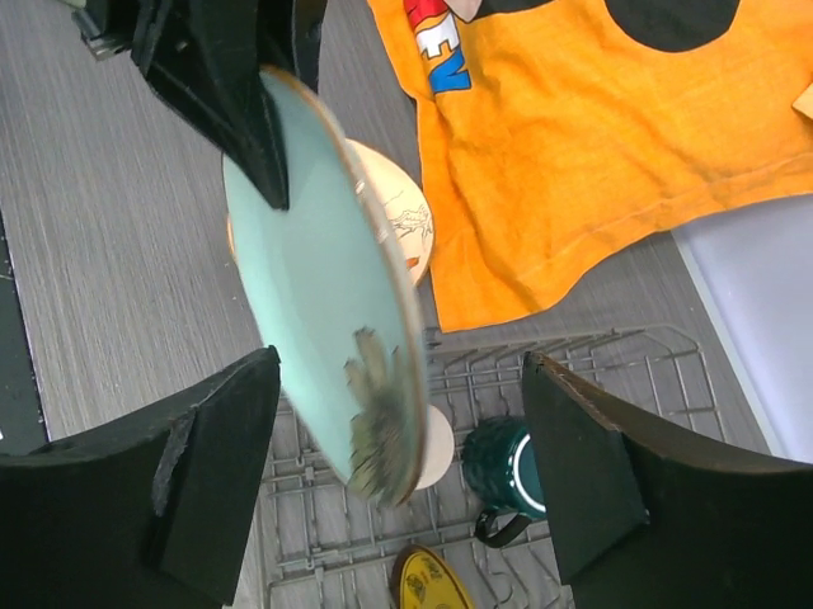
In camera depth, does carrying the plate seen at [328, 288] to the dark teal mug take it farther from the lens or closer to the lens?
farther
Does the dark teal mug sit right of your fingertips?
yes
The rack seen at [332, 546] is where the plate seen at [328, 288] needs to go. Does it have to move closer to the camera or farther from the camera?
farther
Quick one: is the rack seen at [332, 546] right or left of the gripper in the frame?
left
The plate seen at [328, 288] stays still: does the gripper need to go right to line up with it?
no
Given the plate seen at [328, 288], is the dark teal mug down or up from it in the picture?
down
